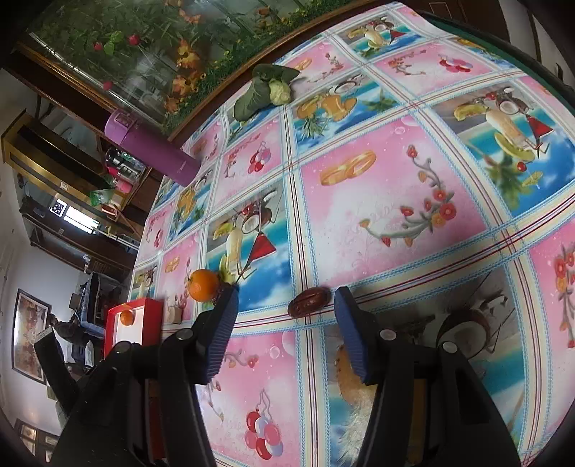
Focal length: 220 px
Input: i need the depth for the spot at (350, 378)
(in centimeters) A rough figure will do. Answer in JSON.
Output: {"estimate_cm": 11}
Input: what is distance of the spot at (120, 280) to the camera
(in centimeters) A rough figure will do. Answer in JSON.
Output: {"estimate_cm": 332}
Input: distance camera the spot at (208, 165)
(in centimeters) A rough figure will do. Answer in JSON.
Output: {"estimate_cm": 40}
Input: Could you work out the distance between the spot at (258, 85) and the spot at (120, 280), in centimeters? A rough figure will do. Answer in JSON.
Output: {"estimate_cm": 445}
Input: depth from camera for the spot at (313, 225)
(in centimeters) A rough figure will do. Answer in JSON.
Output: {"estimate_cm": 18}
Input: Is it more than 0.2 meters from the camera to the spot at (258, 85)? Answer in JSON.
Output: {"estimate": true}
